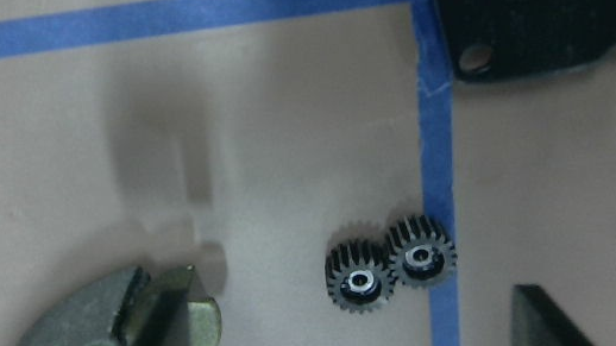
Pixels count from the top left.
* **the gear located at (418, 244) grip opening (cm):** 2.0
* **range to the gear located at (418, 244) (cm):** 16.8
